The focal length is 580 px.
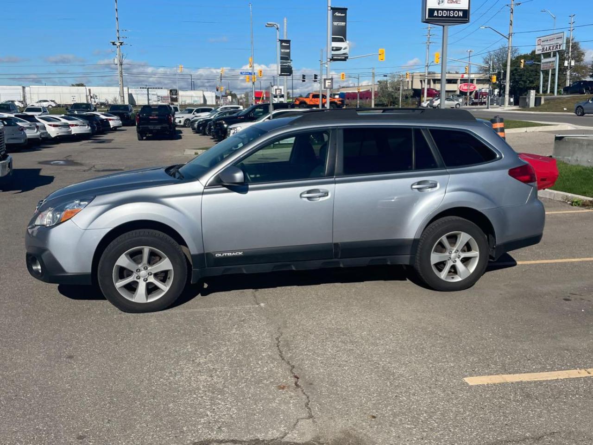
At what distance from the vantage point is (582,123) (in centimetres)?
3394

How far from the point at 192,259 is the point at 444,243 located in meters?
2.50

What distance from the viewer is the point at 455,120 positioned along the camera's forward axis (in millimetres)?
6102

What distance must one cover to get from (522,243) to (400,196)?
151 centimetres

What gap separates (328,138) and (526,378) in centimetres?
284

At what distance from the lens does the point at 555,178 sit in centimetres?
873

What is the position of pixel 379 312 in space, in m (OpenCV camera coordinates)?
(0.77, 0.84, 5.46)

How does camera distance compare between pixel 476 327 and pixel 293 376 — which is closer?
pixel 293 376

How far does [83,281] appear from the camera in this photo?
530 centimetres

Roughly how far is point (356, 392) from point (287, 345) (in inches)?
36.6

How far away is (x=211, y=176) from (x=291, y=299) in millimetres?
1458

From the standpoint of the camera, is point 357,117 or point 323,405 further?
point 357,117

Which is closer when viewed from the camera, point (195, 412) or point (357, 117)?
point (195, 412)

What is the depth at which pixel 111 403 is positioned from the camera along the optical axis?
382cm

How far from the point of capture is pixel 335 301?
5770 millimetres

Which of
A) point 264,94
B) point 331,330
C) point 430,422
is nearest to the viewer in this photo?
point 430,422

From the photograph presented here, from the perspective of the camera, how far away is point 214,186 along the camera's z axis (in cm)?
541

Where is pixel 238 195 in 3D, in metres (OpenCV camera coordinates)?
(-0.54, -0.25, 5.41)

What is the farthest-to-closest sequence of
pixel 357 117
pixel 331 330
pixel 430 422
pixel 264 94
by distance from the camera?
1. pixel 264 94
2. pixel 357 117
3. pixel 331 330
4. pixel 430 422

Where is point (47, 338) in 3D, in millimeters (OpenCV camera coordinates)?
(-2074, 963, 4871)

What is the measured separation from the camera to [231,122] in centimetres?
2714

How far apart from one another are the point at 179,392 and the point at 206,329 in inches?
43.6

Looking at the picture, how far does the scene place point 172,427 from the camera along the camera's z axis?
3.54m
